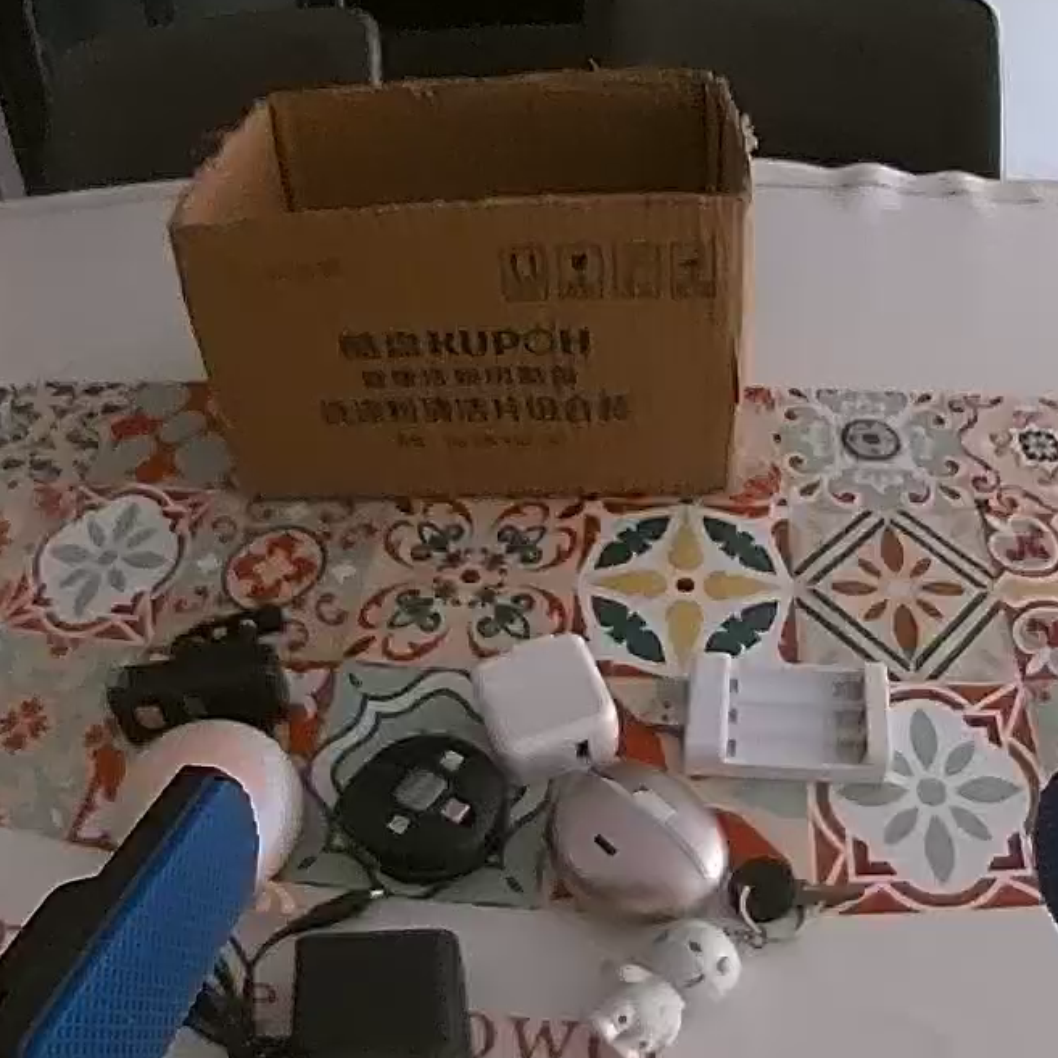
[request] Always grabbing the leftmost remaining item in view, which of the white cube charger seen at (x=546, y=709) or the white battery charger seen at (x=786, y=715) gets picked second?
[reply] The white battery charger.
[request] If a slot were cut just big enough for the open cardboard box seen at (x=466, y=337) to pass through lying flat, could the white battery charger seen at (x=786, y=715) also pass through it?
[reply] Yes.
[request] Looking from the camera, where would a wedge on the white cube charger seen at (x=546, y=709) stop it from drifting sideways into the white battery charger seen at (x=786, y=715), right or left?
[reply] Right.
